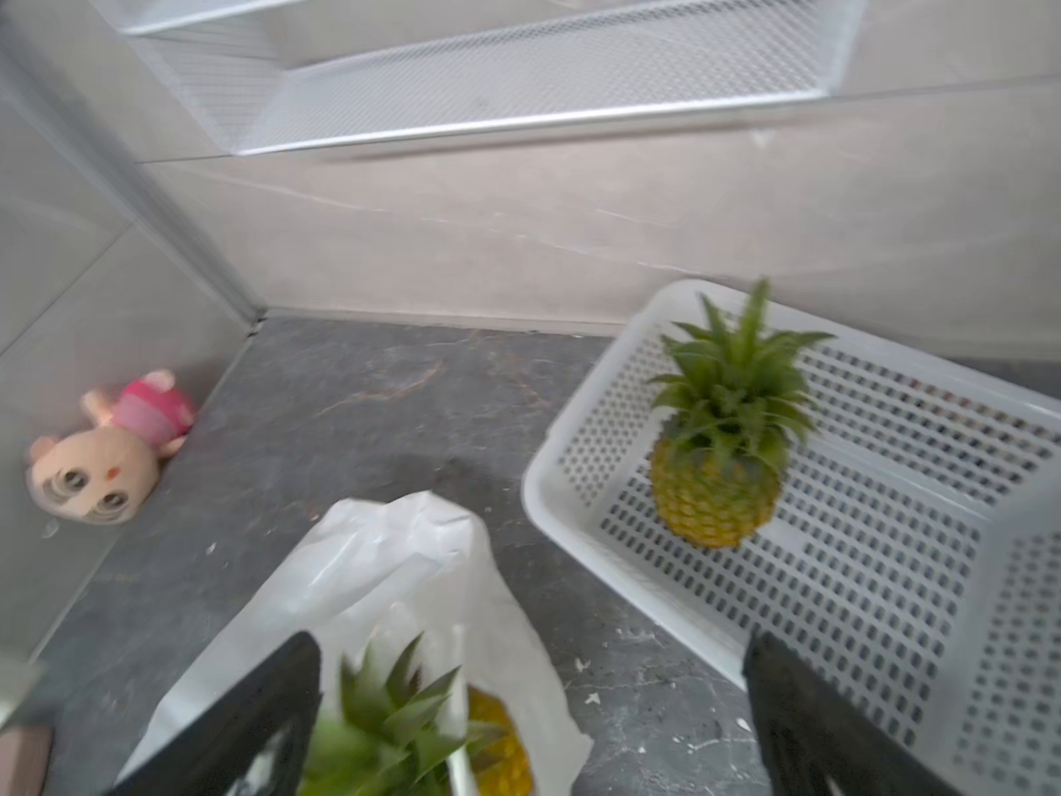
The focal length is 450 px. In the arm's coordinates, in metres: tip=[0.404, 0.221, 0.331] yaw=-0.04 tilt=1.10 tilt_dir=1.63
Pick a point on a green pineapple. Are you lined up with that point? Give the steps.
Green pineapple: pixel (733, 391)
Where the gripper would land, going straight down: (621, 722)
Offset right in the picture: about 0.089 m
Offset up in the picture: about 0.143 m
Picture right, in the arm's axes = (cos(yaw), sin(yaw)) = (cos(-0.04), sin(-0.04)) = (0.999, -0.040)
Picture up, in the arm's axes = (-sin(yaw), cos(yaw)) = (0.040, 0.999)
Move = offset right * picture right + offset up * picture up = 0.089 * (0.999, -0.040) + 0.143 * (0.040, 0.999) = (0.095, 0.139) m
Target = tip + move = (0.404, 0.221) + (0.095, 0.139) = (0.499, 0.360) m
Length of the move = sqrt(0.095^2 + 0.139^2) = 0.168 m
Lined up (within 0.02 m)? 0.168 >= 0.02, so no
